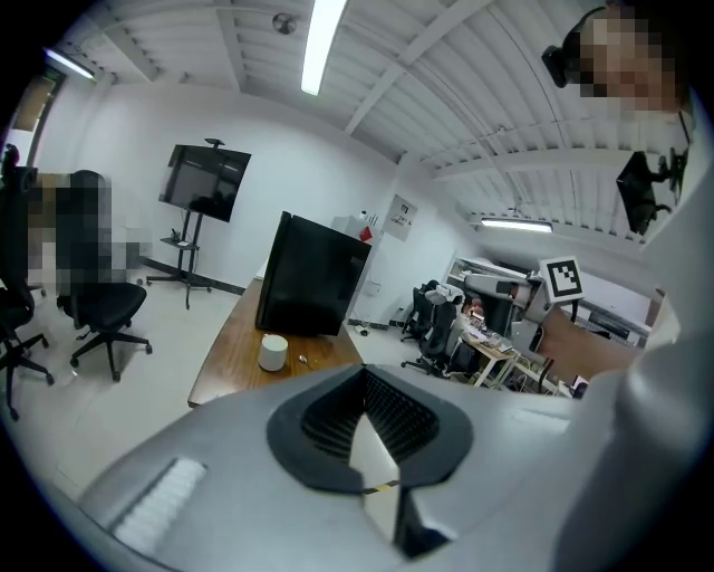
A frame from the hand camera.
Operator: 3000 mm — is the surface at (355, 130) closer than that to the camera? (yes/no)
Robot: Yes.
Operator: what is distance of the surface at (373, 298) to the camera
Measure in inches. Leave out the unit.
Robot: 105.6
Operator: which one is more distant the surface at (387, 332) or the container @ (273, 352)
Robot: surface at (387, 332)
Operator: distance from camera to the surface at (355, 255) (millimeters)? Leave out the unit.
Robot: 693
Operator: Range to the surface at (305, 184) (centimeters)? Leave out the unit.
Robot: 199.0
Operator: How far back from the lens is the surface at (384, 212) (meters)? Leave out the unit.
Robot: 2.324
